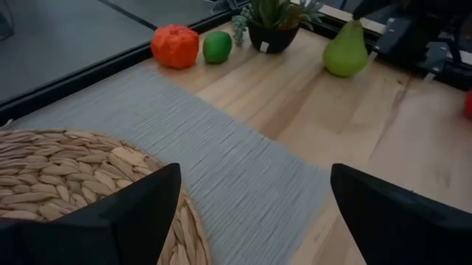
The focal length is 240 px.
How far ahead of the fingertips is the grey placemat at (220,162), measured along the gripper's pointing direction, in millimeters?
Approx. 165 mm.

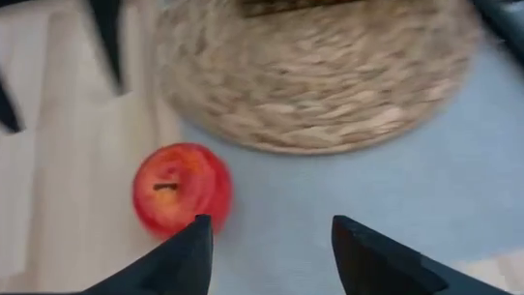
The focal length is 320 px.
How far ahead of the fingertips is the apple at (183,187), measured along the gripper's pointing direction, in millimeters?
Approx. 119 mm.

